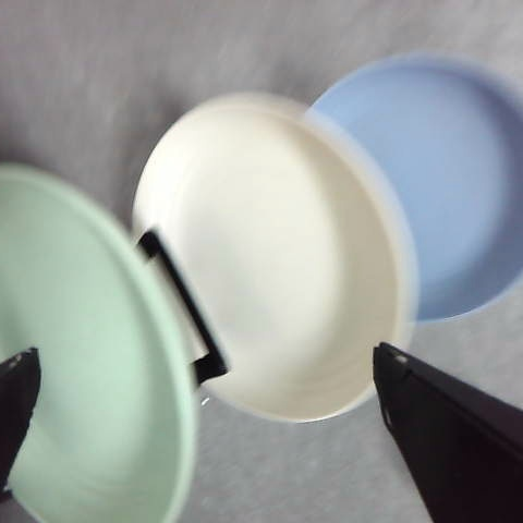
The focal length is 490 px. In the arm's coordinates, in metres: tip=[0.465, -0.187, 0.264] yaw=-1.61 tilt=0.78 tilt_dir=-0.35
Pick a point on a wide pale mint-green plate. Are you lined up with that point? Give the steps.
Wide pale mint-green plate: pixel (37, 269)
Going straight down, the gripper lands at: (141, 402)
Gap right in the image ≈ -0.054 m
Gap up in the image ≈ 0.070 m
Image right, in the arm's axes = (cos(yaw), sin(yaw)) = (cos(-1.61), sin(-1.61)) = (-0.039, -0.999)
Image up, in the arm's axes = (-sin(yaw), cos(yaw)) = (0.999, -0.039)
Move = gap right × image right + gap up × image up = -0.054 × (-0.039, -0.999) + 0.070 × (0.999, -0.039) = (0.072, 0.051) m
New position = tip + move = (0.465, -0.187) + (0.072, 0.051) = (0.537, -0.136) m
Distance to move = √(0.072² + 0.051²) = 0.088 m
Lined up (within 0.02 m)? 0.088 ≥ 0.02, so no
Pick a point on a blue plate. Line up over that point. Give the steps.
Blue plate: pixel (455, 141)
Going straight down, the gripper lands at: (141, 402)
Gap right in the image ≈ 0.222 m
Gap up in the image ≈ 0.191 m
Image right, in the arm's axes = (cos(yaw), sin(yaw)) = (cos(-1.61), sin(-1.61)) = (-0.039, -0.999)
Image up, in the arm's axes = (-sin(yaw), cos(yaw)) = (0.999, -0.039)
Move = gap right × image right + gap up × image up = 0.222 × (-0.039, -0.999) + 0.191 × (0.999, -0.039) = (0.182, -0.229) m
New position = tip + move = (0.465, -0.187) + (0.182, -0.229) = (0.647, -0.416) m
Distance to move = √(0.182² + (-0.229)²) = 0.293 m
Lined up already (within 0.02 m)? 0.293 ≥ 0.02, so no
